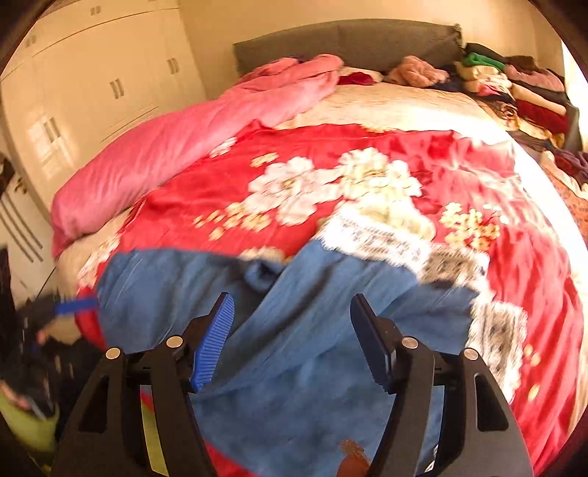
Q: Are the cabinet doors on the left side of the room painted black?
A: No, the cabinet doors are a pale cream colour.
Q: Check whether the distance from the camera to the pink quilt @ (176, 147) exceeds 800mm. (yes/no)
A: no
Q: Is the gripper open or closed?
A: Open
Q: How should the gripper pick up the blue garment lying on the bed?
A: Pinch a fold and lift gently
